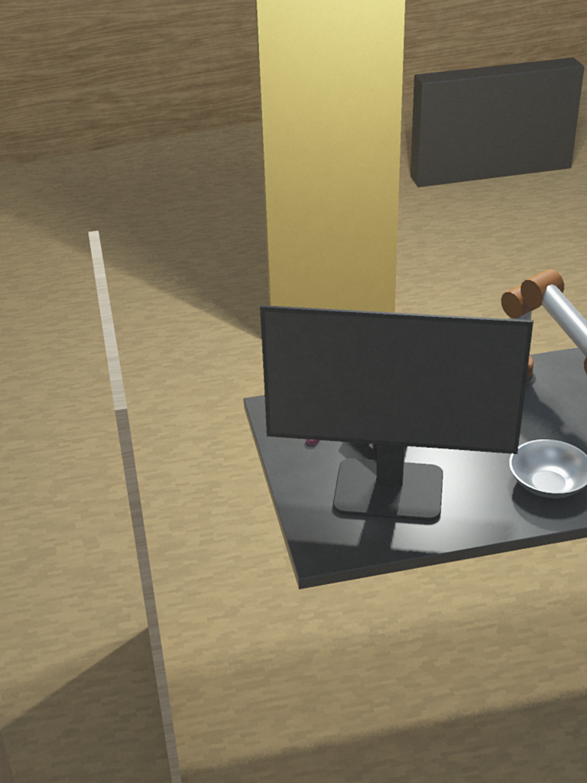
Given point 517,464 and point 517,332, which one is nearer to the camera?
point 517,332

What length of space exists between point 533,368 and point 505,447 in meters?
0.48

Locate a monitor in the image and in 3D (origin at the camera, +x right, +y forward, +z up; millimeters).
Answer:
(394, 394), at (195, 2176, -7)

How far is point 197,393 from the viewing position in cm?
382.6

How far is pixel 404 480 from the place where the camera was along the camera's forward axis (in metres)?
2.34

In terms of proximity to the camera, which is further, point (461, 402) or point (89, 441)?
point (89, 441)

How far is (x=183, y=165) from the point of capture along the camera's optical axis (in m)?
5.27

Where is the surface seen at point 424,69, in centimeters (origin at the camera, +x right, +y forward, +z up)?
(68.2, 582.9, 167.3)

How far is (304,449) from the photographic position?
244.6 centimetres

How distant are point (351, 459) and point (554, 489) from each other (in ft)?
1.41

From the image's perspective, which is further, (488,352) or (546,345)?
(546,345)

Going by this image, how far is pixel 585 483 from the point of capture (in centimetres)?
228.5

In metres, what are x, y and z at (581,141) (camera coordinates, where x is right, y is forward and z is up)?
(1.378, 5.364, 1.195)

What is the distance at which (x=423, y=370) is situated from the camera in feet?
6.99

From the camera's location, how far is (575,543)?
320.1cm

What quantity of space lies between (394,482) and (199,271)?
7.654 ft

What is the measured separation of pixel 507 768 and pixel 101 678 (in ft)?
3.38

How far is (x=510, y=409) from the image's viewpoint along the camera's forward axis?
2157 millimetres
